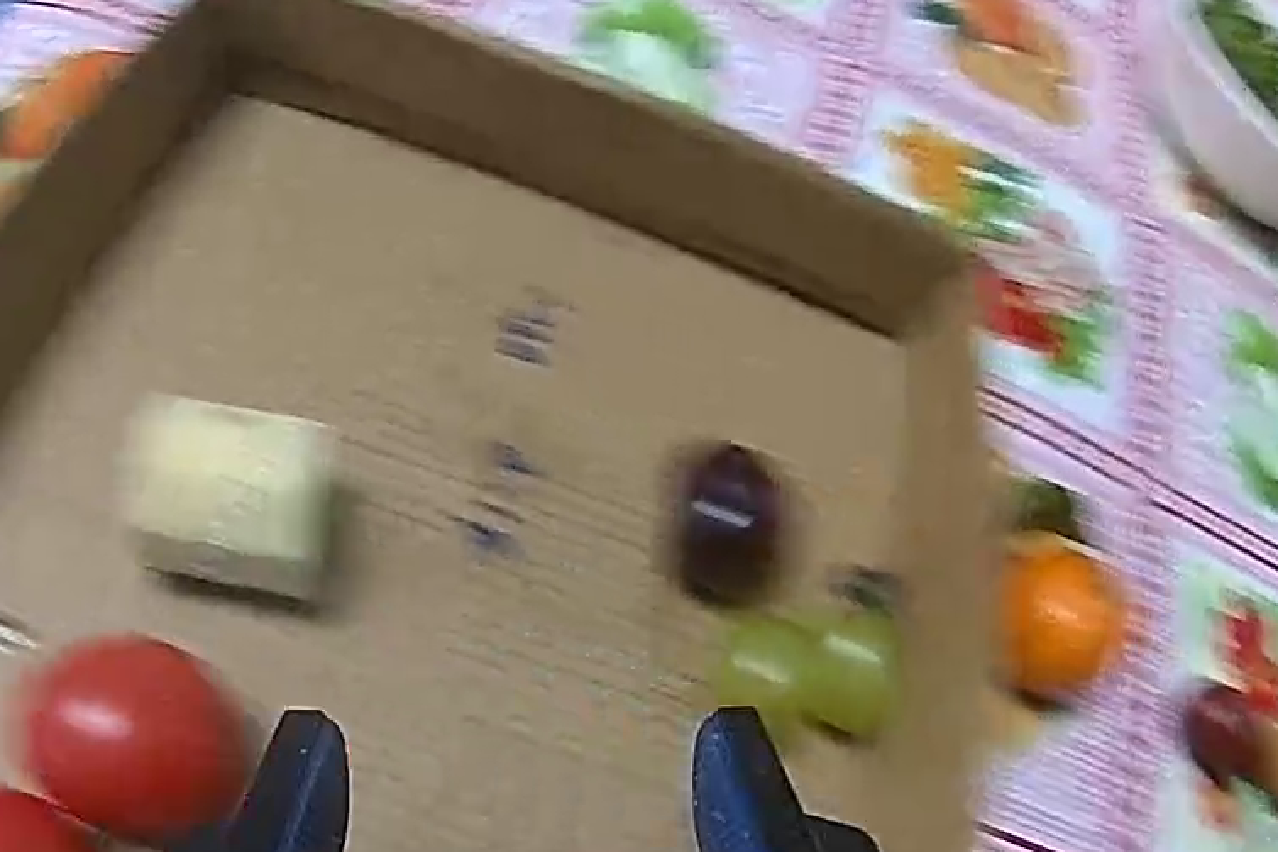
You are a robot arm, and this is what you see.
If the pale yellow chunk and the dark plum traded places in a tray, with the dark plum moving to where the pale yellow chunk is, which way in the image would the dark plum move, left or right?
Left.
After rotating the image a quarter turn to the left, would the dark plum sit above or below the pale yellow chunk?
Above.
